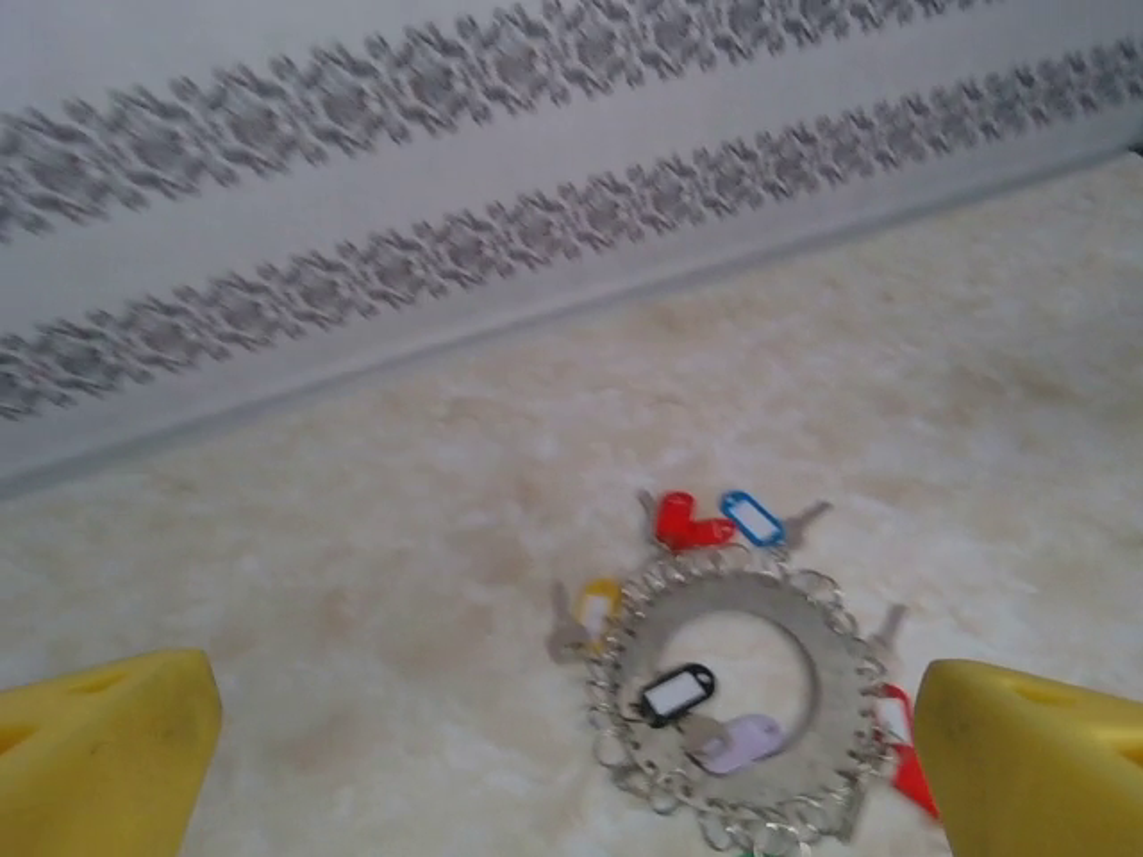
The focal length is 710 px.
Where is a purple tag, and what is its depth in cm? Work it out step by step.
Pixel: (756, 732)
Edges: (703, 759), (778, 725)
Apparent span = √((778 − 703)² + (759 − 725)²) = 82 px
Physical span ≈ 4.5 cm
Distance = focal length × physical span / apparent span = 710 × 4.5 / 82 = 39.0 cm
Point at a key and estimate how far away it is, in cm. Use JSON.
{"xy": [795, 525], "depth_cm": 45.3}
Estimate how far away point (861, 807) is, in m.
0.342
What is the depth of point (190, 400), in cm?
57.1
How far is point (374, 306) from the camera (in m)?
0.574
